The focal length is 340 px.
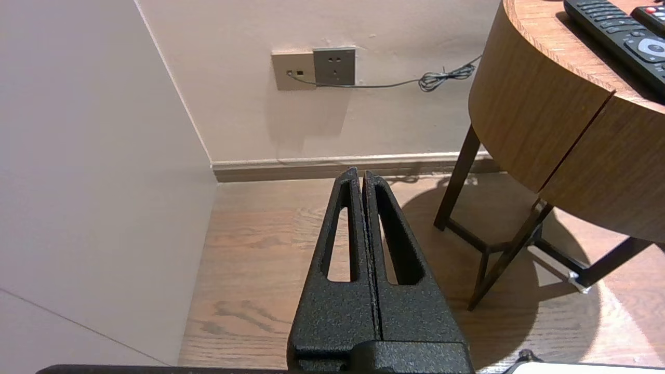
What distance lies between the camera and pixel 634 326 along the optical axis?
0.821 metres

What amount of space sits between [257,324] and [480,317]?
565 mm

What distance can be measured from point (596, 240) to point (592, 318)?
23.0cm

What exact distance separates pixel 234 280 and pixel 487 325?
66.4cm

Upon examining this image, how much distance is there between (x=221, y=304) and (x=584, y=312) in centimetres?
92.9

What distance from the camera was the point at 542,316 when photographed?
852 mm

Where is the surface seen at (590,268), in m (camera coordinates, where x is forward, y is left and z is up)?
(0.845, -0.648, -0.202)

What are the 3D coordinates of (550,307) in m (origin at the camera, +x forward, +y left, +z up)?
(0.863, -0.560, -0.307)

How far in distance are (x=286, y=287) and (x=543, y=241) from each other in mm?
699

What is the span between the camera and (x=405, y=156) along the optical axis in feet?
3.515

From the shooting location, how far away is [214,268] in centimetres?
94.0

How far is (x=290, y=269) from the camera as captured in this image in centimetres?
92.3

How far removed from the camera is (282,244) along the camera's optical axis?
3.200 ft

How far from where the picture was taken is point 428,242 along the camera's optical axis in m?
1.003

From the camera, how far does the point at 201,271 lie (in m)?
0.938

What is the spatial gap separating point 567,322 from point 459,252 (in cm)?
30.2

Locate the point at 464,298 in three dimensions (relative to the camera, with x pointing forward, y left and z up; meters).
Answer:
(0.891, -0.345, -0.290)

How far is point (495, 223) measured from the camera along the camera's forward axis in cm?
102.9
